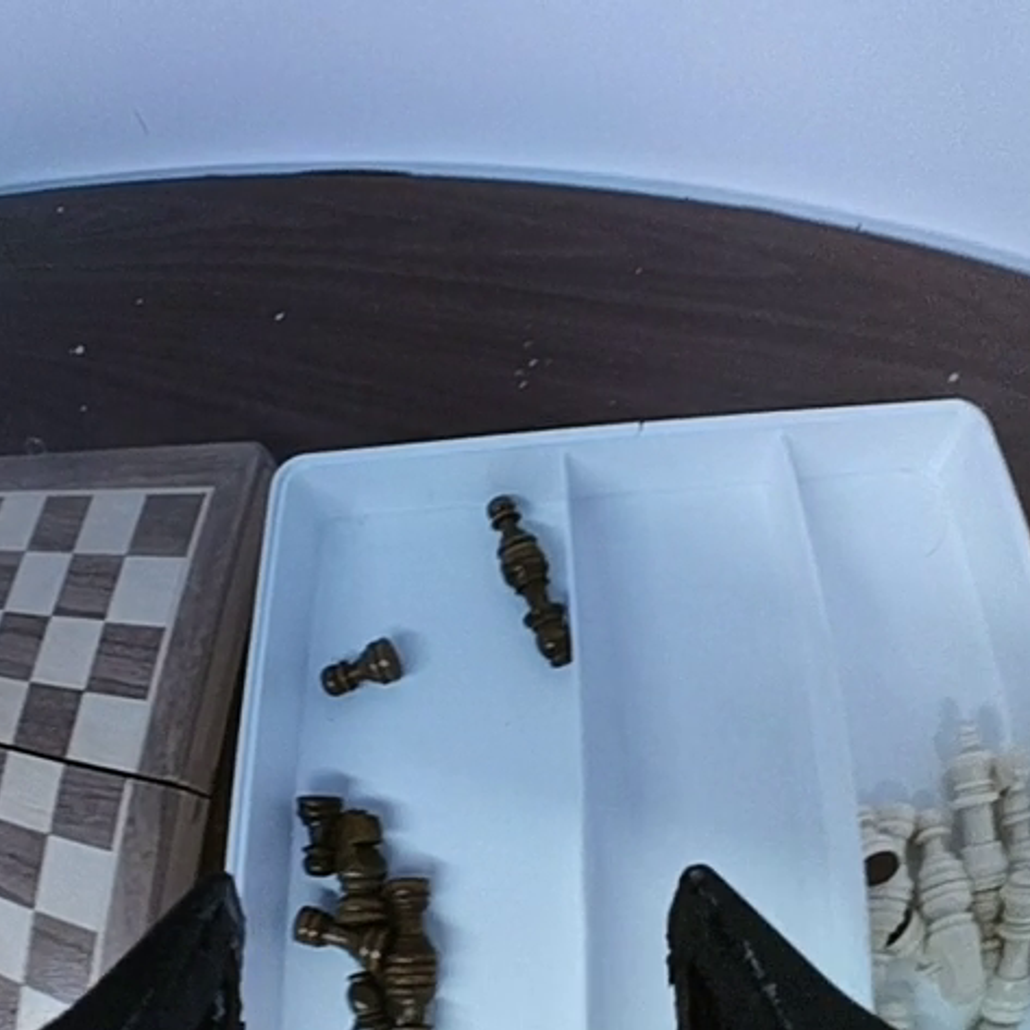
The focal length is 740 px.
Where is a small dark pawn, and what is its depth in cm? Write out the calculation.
Pixel: (379, 665)
Edges: (325, 690), (398, 654)
Size in the image = sqrt((398 - 325)^2 + (690 - 654)^2) = 81 px
Physical size ≈ 2.9 cm
Distance from the camera = focal length * physical size / size in the image = 740 * 2.9 / 81 = 26.5 cm
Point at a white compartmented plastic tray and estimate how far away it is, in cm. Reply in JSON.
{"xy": [806, 589], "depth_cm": 22.8}
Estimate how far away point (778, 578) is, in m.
0.250
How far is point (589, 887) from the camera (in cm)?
20.5
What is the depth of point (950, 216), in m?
0.333
